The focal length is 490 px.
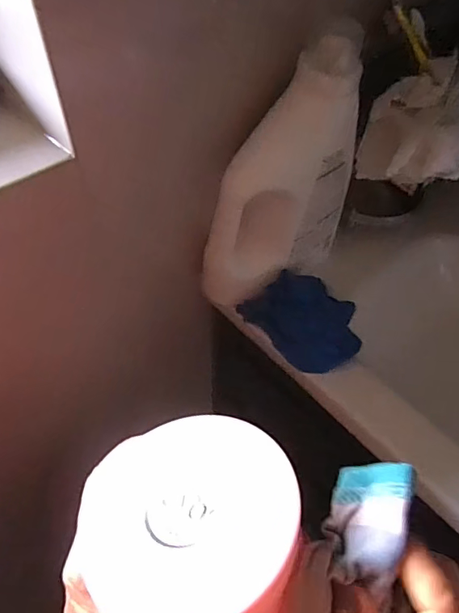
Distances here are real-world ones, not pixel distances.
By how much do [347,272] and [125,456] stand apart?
57.8 cm

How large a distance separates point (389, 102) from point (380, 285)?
313 millimetres

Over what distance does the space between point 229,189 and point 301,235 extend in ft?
0.39

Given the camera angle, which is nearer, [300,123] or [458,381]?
[300,123]

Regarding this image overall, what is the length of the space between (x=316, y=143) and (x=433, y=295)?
381 millimetres

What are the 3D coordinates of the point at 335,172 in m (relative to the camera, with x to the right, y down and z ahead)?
(0.115, -0.145, 0.531)

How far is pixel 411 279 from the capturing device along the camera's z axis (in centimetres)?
75.8

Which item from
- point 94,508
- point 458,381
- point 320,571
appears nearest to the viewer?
point 320,571

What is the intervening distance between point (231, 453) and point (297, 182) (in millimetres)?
324

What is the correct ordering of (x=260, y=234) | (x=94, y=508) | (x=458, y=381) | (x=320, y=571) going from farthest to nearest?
(x=458, y=381)
(x=260, y=234)
(x=94, y=508)
(x=320, y=571)

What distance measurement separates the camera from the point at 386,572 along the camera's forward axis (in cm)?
20.7

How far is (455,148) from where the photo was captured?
0.50 m

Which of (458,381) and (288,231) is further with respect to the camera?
(458,381)

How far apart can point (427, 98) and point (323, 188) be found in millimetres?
140

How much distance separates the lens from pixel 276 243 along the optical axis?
544 mm

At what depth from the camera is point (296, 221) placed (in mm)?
538

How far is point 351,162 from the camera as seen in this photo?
54.4 centimetres

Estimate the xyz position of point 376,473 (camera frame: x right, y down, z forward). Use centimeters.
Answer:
(7.3, 8.2, 24.2)

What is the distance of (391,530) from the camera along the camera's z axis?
0.21 metres

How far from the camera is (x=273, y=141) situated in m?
0.48

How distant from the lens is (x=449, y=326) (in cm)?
74.3

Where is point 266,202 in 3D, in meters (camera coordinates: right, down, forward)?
(0.038, -0.106, 0.500)

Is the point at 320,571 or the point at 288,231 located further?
the point at 288,231
